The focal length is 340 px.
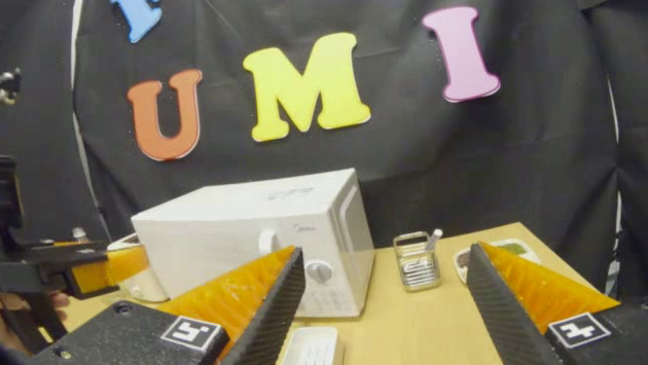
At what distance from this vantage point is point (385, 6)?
82.7 centimetres

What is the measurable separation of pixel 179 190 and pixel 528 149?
1.09m

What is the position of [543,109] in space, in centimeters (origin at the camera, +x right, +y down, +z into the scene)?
(61.6, -21.0, 75.9)

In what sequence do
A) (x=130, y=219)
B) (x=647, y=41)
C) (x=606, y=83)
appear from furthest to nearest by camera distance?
(x=130, y=219) → (x=606, y=83) → (x=647, y=41)

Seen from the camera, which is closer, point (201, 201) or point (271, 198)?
point (271, 198)

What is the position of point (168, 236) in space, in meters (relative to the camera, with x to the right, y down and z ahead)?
(-0.298, 0.130, 0.577)

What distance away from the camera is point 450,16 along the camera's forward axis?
2.534ft

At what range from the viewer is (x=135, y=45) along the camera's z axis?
3.204 ft

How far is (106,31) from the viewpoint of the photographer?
3.205ft

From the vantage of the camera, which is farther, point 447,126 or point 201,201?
point 447,126

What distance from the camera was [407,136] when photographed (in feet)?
2.86

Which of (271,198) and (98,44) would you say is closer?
(271,198)

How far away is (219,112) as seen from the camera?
984 mm

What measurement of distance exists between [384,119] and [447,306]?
58.4 cm

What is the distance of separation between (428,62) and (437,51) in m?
0.04

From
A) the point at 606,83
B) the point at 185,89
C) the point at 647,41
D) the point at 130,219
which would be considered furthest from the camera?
the point at 130,219

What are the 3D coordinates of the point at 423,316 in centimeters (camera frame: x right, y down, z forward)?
(15.5, 26.7, 50.6)

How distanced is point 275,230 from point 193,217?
0.17m

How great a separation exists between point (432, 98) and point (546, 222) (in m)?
0.55

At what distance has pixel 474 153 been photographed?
837 mm

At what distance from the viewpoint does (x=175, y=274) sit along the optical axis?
60.7 centimetres

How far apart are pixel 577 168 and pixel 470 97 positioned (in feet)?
1.36

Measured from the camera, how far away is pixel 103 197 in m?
1.07
